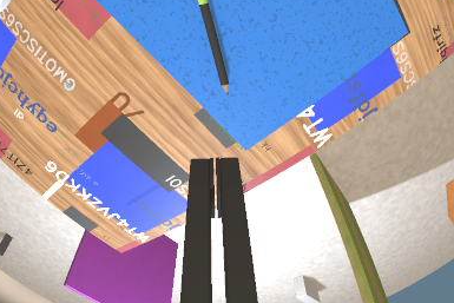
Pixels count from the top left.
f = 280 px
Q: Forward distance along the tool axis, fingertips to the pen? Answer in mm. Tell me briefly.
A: Roughly 220 mm.
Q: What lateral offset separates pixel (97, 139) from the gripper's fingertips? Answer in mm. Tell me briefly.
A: Looks like 173 mm left.
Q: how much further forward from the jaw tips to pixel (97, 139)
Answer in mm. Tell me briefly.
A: Close to 240 mm.
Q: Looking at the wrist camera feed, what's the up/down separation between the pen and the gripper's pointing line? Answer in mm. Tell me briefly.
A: Move 9 mm up.
